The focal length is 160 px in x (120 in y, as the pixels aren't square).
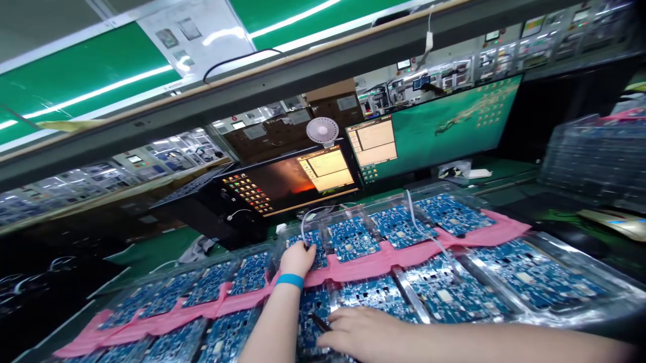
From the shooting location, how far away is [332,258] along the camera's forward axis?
0.391m

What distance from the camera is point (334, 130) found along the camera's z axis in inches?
18.74

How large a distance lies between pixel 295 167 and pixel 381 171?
324 millimetres

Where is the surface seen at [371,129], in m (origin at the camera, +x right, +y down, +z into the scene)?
(0.129, -0.213, 0.496)

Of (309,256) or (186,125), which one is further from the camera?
(186,125)

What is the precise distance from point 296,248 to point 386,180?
1.887 feet

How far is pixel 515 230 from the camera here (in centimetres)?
32.9

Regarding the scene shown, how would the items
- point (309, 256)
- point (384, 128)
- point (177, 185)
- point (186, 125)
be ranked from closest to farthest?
point (309, 256) < point (384, 128) < point (186, 125) < point (177, 185)

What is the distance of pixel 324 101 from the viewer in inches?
31.60

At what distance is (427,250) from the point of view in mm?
327

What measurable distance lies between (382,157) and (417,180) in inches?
11.03

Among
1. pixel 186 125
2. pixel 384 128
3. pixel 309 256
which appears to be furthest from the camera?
pixel 186 125

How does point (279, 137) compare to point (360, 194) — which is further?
point (279, 137)

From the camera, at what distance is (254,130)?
85.0cm

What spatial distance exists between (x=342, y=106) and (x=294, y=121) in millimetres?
265

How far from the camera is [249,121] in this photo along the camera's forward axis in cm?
302.3

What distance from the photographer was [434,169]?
0.715 m

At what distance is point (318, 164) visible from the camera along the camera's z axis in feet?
1.773

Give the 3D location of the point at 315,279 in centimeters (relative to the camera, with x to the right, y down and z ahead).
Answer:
(-3.2, 28.5, 35.2)

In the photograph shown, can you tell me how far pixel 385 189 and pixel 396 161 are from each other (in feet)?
0.701

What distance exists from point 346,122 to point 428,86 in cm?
311.4

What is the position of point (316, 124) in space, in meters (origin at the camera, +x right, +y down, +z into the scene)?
(-0.038, -0.218, 0.460)

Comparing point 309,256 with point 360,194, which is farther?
point 360,194
